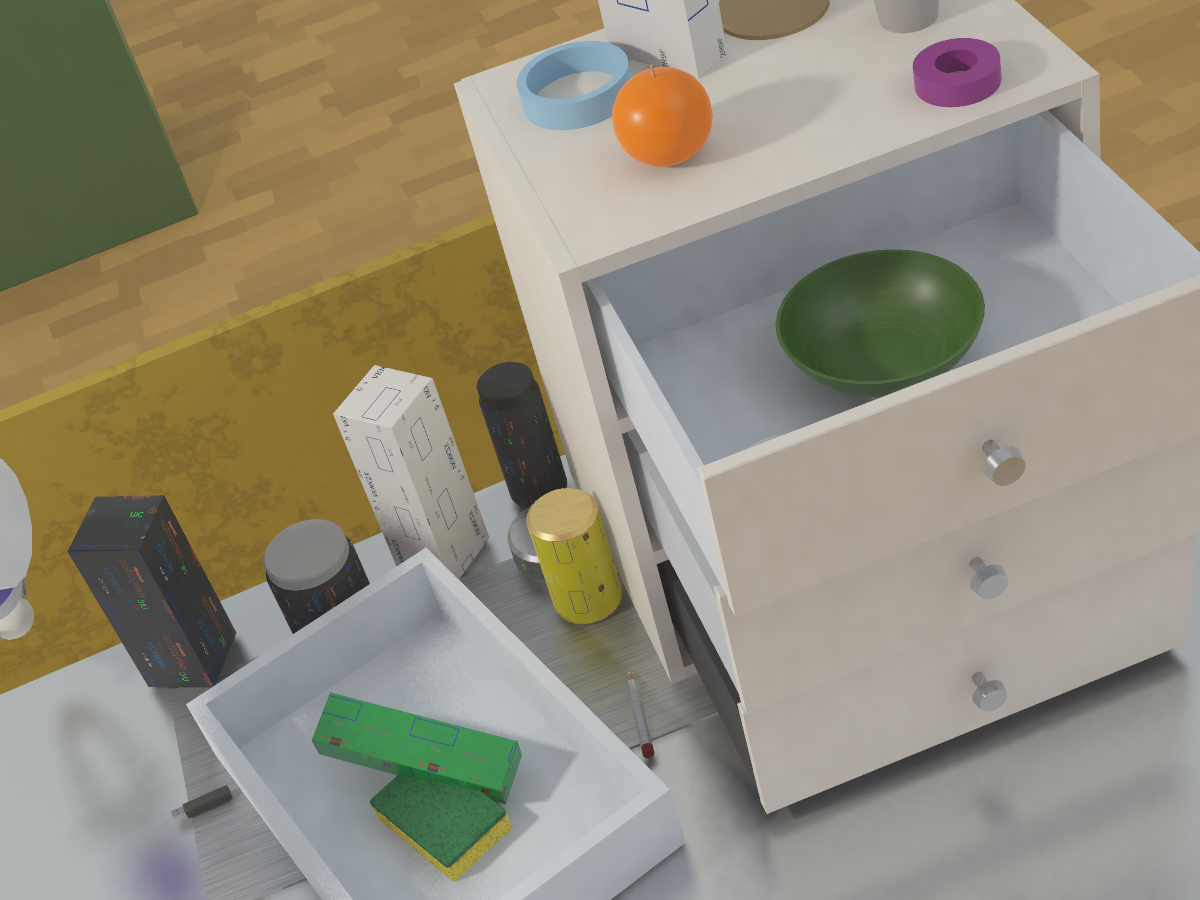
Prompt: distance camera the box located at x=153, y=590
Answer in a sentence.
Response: The z-distance from the camera to the box located at x=153, y=590 is 1.59 m.

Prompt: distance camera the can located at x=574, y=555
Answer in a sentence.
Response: The z-distance from the camera to the can located at x=574, y=555 is 1.58 m.

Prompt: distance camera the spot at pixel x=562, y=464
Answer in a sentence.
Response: The z-distance from the camera to the spot at pixel x=562, y=464 is 1.77 m.

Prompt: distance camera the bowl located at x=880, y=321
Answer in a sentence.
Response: The z-distance from the camera to the bowl located at x=880, y=321 is 1.37 m.

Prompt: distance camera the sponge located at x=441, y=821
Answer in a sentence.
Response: The z-distance from the camera to the sponge located at x=441, y=821 is 1.48 m.

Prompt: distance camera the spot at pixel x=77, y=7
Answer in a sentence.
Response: The z-distance from the camera to the spot at pixel x=77, y=7 is 3.35 m.

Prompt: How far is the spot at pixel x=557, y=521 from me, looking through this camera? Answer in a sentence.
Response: In camera coordinates, the spot at pixel x=557, y=521 has a depth of 1.58 m.

